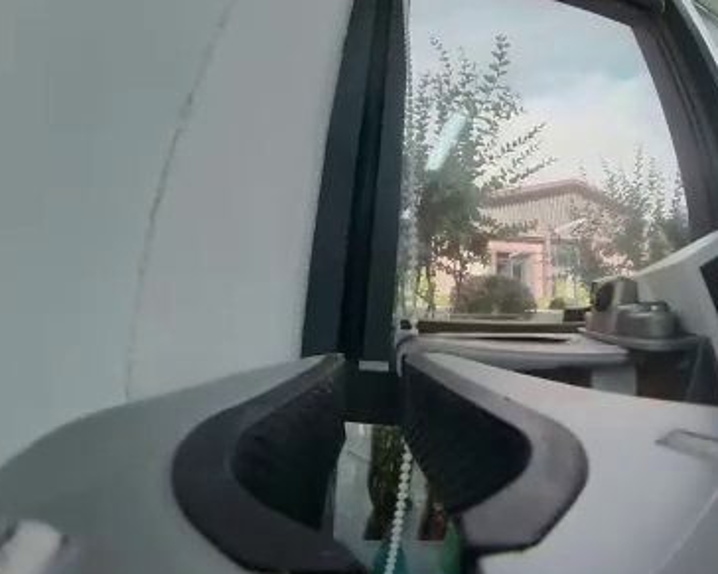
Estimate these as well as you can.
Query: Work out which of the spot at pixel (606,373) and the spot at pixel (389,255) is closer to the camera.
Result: the spot at pixel (606,373)
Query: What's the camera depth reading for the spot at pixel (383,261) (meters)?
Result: 0.332 m
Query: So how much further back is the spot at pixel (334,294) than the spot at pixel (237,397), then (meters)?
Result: 0.224 m
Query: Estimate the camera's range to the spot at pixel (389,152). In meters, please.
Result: 0.333 m
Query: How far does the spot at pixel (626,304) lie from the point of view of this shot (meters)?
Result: 0.123 m
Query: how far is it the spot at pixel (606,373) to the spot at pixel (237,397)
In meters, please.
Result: 0.135 m
